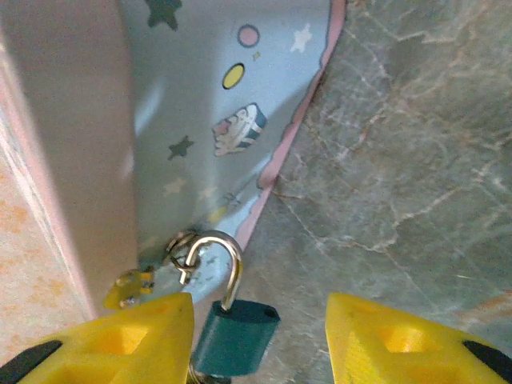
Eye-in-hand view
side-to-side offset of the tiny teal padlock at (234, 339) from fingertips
0.9 centimeters to the left
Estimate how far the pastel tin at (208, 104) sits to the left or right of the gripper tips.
1.3 centimeters to the left
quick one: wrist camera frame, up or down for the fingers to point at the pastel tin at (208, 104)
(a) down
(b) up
b
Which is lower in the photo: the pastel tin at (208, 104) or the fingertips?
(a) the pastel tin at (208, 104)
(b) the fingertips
b
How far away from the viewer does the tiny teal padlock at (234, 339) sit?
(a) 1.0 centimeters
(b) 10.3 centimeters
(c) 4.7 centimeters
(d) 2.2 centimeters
b
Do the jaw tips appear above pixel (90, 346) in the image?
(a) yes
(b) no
a
